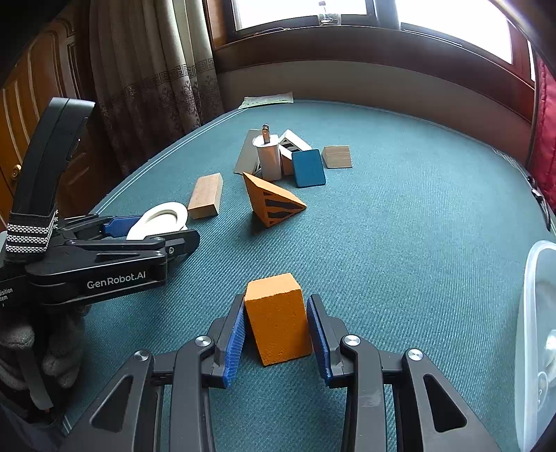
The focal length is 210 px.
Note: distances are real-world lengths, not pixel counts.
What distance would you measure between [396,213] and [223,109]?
0.79 m

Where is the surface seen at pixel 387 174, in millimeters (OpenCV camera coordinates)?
(123, -79, 212)

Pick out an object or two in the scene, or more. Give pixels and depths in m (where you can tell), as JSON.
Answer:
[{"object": "orange wooden block", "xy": [276, 318], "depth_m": 0.106}, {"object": "clear plastic container", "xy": [535, 341]}, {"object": "small tan block", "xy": [336, 156], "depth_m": 0.227}]

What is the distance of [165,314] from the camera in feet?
0.45

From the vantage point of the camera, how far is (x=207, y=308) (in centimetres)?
13.7

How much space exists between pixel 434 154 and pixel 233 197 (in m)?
0.30

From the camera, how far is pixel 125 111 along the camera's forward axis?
60.4 cm

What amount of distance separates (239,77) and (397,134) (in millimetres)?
595

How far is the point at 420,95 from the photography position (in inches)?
13.95

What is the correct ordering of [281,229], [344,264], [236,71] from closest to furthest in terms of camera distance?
[344,264], [281,229], [236,71]

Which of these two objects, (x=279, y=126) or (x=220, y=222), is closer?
(x=220, y=222)

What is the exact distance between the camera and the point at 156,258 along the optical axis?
101 millimetres

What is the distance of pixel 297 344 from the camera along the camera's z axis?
0.354ft

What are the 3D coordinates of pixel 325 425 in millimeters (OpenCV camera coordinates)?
(24, 96, 81)

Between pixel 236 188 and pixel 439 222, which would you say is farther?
pixel 236 188

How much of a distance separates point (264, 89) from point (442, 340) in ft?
2.48

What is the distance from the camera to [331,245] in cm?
15.8

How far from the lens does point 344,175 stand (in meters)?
0.22
